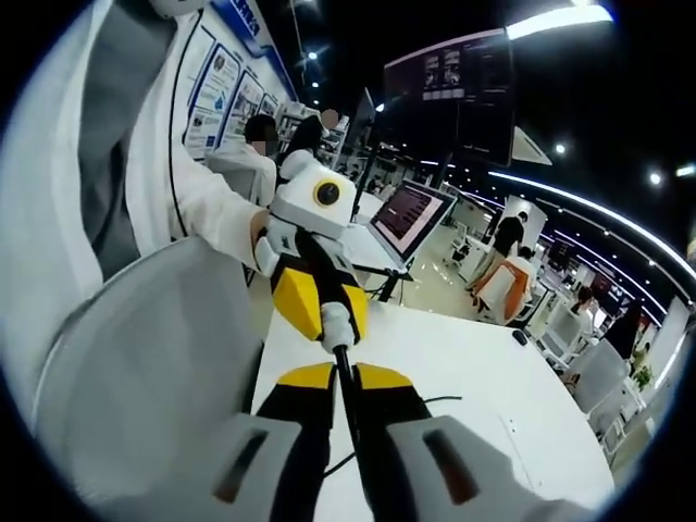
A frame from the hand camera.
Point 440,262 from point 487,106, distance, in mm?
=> 4229 mm.
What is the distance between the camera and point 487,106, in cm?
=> 35.2 cm.
